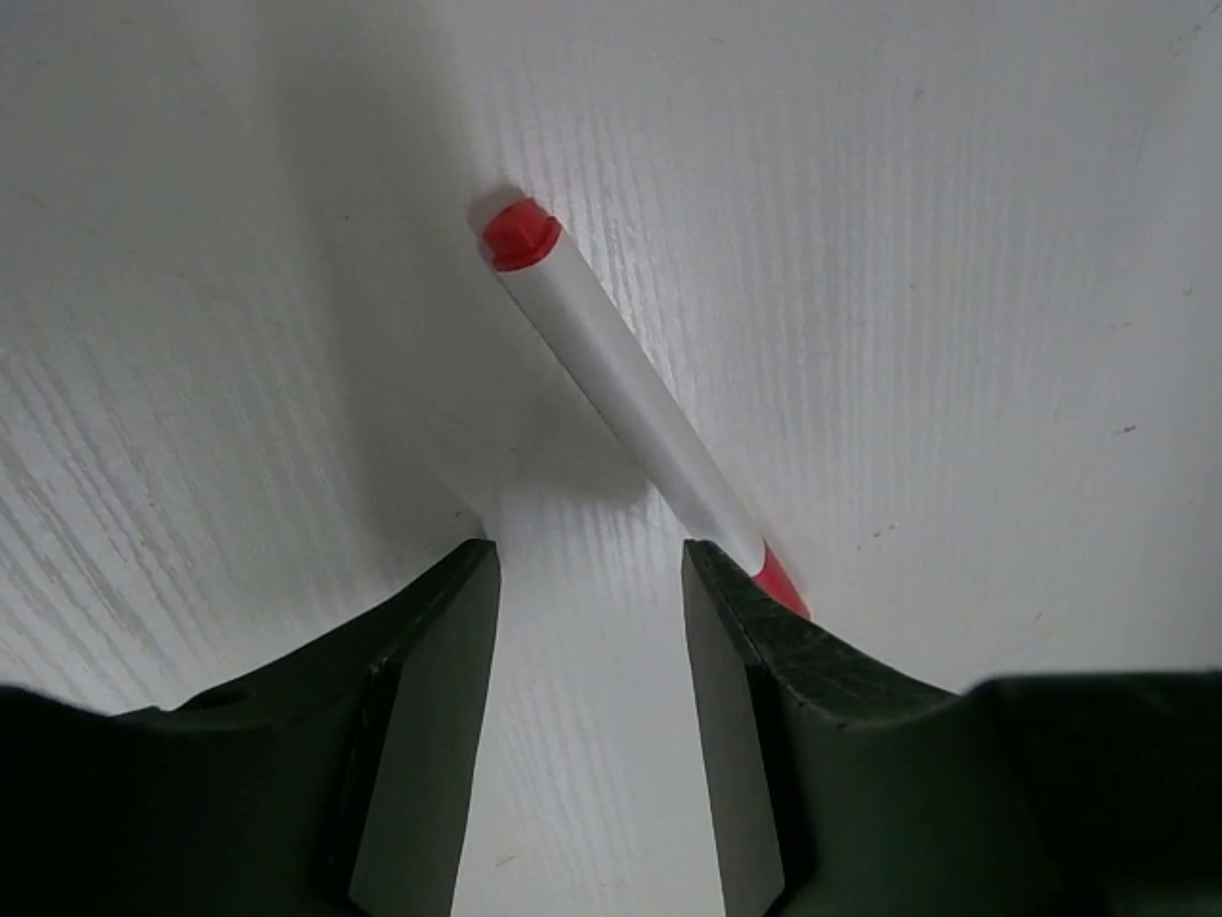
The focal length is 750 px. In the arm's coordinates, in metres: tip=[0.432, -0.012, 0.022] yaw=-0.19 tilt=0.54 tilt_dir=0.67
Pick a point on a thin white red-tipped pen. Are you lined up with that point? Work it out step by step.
Thin white red-tipped pen: pixel (541, 266)
Spot straight below the gripper: (578, 537)
Offset right in the picture ≈ -0.006 m
Offset up in the picture ≈ 0.057 m
Picture right, in the arm's axes = (cos(yaw), sin(yaw)) = (cos(-0.19), sin(-0.19)) = (0.982, -0.189)
Picture up, in the arm's axes = (-sin(yaw), cos(yaw)) = (0.189, 0.982)
Move = offset right × picture right + offset up × picture up = -0.006 × (0.982, -0.189) + 0.057 × (0.189, 0.982) = (0.005, 0.057) m
Target = tip + move = (0.432, -0.012) + (0.005, 0.057) = (0.437, 0.045) m
Distance to move = √(0.005² + 0.057²) = 0.057 m
Lined up (within 0.02 m)? 0.057 ≥ 0.02, so no
